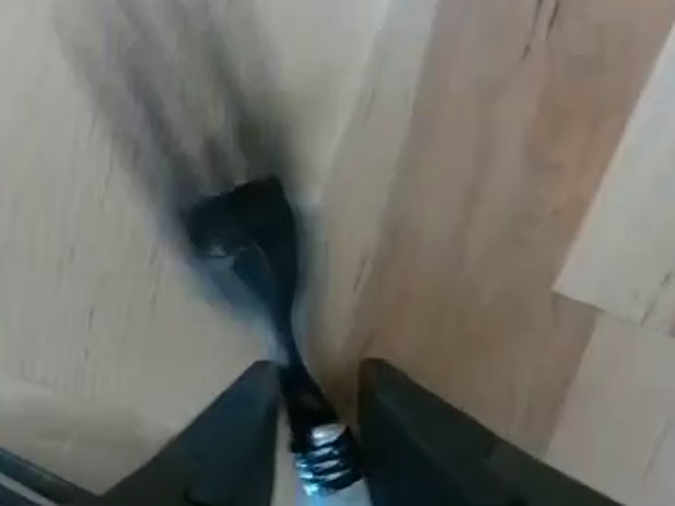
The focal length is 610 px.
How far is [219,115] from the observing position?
94 mm

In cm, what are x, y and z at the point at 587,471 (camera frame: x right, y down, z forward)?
(4.4, 3.9, 11.1)

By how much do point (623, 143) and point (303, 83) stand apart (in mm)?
52

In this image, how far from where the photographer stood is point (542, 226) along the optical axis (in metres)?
0.10

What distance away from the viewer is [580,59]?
0.10m

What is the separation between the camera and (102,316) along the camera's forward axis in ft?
0.32

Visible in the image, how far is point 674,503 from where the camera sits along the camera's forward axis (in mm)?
114

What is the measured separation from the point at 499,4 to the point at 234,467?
0.08 m

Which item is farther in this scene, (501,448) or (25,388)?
(25,388)

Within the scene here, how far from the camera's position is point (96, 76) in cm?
9.1

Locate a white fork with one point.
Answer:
(313, 488)

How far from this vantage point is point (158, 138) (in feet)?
0.31

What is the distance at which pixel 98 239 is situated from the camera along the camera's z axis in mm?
95

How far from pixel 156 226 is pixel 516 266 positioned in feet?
0.19

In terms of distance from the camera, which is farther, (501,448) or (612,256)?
(612,256)

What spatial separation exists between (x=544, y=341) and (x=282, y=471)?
0.05m

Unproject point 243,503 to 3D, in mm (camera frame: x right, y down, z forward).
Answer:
(-10, 25, 59)
